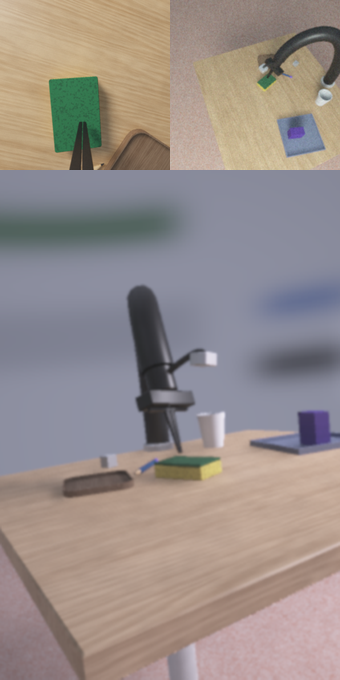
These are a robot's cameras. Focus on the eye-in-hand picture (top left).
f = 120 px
[request] Who is nearer to the camera, the sponge at (74, 109) or pixel (129, 129)? Answer in a sentence.
[reply] Between the sponge at (74, 109) and pixel (129, 129), the one closer to the camera is the sponge at (74, 109).
[request] Would you say pixel (131, 167) is behind pixel (76, 105), depth-wise, from the camera's view?
[reply] Yes
[request] how far pixel (30, 82) from the sponge at (74, 109)
Tell me briefly.
[reply] Straight-line distance, pixel (30, 82) to the sponge at (74, 109): 8.9 centimetres.
[request] Compute the depth of pixel (5, 95) in camera coordinates. Answer in a sentence.
[reply] Pixel (5, 95) has a depth from the camera of 19.4 centimetres.
